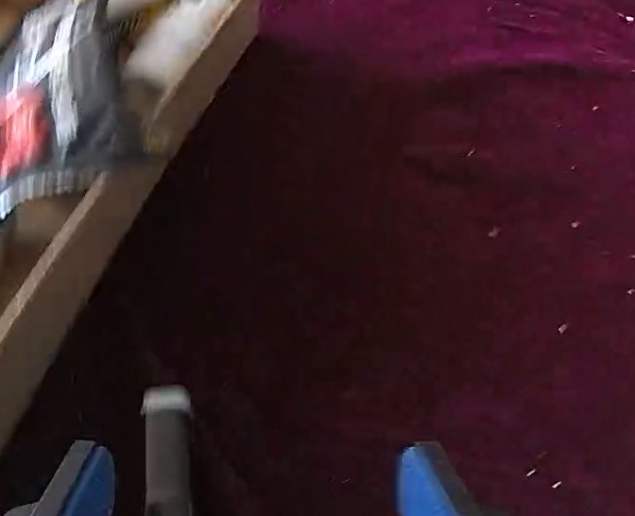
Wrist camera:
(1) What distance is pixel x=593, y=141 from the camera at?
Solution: 9.6 inches
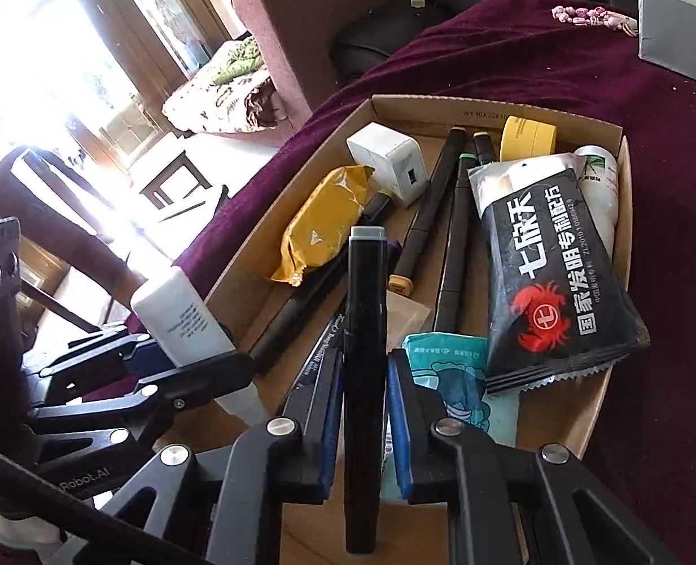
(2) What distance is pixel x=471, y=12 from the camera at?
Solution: 15.0 inches
